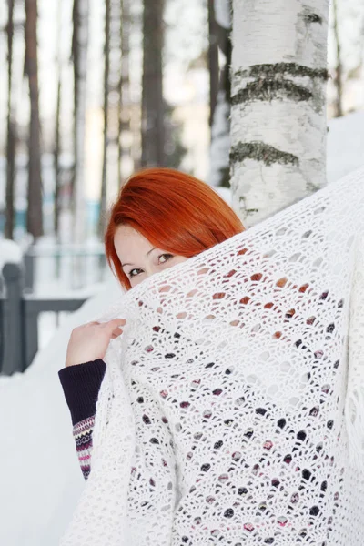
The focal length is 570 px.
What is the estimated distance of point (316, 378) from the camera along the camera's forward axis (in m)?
1.26

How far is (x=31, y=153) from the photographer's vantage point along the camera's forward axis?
1322 cm

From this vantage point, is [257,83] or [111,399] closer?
[111,399]

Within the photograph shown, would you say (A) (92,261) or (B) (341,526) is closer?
(B) (341,526)

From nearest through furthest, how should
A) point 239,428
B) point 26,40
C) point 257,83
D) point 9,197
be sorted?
point 239,428 → point 257,83 → point 26,40 → point 9,197

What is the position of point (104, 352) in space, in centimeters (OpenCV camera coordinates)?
(-18, 19, 133)

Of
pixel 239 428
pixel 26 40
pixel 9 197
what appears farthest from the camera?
pixel 9 197

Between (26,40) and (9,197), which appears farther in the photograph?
(9,197)

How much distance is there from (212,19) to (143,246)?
337 inches

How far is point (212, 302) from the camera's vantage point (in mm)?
1310

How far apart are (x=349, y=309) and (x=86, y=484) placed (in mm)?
694

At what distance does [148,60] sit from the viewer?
45.5 ft

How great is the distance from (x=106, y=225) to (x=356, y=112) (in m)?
4.07

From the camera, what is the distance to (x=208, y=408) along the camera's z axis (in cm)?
125

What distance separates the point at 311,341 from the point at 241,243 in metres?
0.27

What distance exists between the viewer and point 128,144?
59.5 ft

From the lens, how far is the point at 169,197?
4.66ft

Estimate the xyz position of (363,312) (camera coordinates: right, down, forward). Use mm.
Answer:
(401, 87, 1265)

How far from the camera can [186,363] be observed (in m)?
1.29

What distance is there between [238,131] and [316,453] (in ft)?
4.30

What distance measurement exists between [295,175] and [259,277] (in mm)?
950

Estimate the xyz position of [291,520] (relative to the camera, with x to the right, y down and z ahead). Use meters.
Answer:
(0.24, 0.54, 1.24)

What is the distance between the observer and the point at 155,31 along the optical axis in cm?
1319
